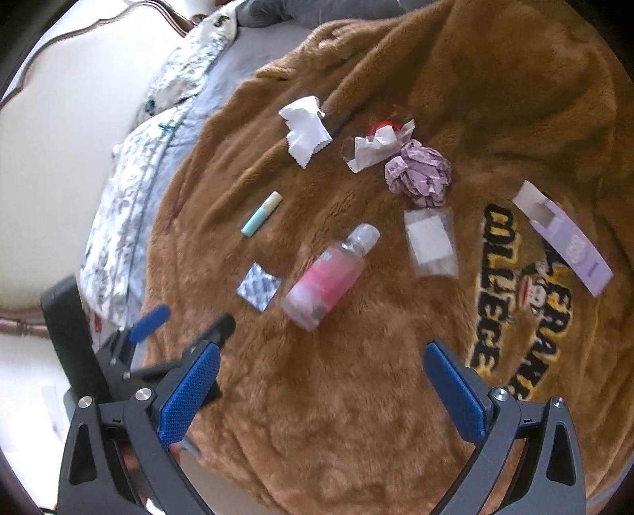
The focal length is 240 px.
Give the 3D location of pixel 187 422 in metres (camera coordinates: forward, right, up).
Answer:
(0.069, -0.051, -0.059)

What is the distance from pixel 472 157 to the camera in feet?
0.736

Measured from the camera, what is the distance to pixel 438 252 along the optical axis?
22.8cm

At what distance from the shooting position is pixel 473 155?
0.223m

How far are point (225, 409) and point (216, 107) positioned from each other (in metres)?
0.625

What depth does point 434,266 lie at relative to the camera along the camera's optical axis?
229 millimetres

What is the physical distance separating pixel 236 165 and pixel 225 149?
0.063 meters

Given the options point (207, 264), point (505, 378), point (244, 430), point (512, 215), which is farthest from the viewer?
point (207, 264)

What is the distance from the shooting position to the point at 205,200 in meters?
0.372

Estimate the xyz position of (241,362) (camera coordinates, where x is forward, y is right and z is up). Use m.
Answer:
(0.290, -0.105, -0.121)

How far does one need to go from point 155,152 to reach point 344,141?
0.534m

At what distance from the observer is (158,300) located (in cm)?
33.7

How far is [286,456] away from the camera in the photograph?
0.788 feet

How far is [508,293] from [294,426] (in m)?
0.285

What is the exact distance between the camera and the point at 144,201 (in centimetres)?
47.1

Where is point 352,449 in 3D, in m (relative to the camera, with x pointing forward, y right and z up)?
(0.217, 0.034, -0.203)

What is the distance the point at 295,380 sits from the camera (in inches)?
10.32

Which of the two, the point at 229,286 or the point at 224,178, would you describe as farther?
the point at 224,178

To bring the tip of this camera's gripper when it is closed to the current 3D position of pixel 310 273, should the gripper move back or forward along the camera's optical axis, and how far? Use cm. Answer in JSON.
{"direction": "forward", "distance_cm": 11.5}

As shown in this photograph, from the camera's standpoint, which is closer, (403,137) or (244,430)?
(403,137)

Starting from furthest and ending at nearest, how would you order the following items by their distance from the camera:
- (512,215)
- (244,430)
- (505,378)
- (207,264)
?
(207,264) → (244,430) → (512,215) → (505,378)

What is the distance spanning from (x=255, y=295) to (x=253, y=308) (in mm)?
17

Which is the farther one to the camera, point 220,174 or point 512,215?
point 220,174

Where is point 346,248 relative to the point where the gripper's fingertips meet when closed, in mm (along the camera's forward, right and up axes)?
(114, 24, 58)

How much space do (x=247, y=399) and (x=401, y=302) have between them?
0.228 meters

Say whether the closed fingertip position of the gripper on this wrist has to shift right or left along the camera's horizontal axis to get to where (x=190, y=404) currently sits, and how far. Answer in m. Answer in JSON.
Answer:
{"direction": "left", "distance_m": 0.052}

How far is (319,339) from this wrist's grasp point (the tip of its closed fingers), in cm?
13.9
